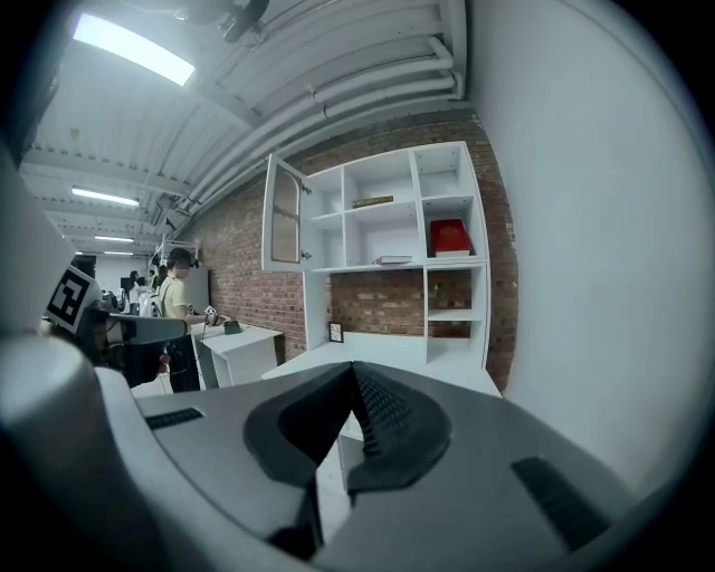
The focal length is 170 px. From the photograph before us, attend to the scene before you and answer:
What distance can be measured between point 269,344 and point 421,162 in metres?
1.81

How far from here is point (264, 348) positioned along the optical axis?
4.295 ft

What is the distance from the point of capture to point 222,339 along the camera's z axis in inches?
47.81

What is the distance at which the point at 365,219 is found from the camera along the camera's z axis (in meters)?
1.03

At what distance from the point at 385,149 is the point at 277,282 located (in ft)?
4.94

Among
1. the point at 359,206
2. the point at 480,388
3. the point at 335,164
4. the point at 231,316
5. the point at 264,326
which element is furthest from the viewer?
the point at 231,316

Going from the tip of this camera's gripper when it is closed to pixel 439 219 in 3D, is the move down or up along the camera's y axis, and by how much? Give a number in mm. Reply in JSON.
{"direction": "up", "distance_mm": 418}

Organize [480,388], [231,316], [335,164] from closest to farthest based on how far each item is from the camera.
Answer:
1. [480,388]
2. [335,164]
3. [231,316]

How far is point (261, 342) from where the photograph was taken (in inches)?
50.95

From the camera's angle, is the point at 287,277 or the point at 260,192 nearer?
the point at 287,277

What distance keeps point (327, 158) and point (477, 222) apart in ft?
4.42

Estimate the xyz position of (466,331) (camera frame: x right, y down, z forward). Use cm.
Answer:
(70.5, 32.9, 94.0)

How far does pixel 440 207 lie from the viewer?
82.2 cm

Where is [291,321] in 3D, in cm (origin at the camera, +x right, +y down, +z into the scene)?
(-59.6, 38.5, 148.5)

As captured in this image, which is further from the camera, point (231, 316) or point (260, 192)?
point (231, 316)

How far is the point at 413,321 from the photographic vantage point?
107.7cm

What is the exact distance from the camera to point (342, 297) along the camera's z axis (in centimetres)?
127.6

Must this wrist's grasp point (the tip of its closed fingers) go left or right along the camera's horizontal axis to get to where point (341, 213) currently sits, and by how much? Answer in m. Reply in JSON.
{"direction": "left", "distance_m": 0.074}

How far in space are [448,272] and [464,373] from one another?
60.2cm

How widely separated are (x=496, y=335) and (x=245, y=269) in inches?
94.83

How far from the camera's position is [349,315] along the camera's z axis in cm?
125.7

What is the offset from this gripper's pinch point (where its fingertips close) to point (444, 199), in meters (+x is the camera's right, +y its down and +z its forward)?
(0.442, -0.447, 0.625)

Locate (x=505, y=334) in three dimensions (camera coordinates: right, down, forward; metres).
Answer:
(0.968, 0.355, 0.853)

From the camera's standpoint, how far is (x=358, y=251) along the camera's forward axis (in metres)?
1.09

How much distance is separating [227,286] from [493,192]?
2905 millimetres

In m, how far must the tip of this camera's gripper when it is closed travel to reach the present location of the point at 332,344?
1.14

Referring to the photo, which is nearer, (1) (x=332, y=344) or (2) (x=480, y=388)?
(2) (x=480, y=388)
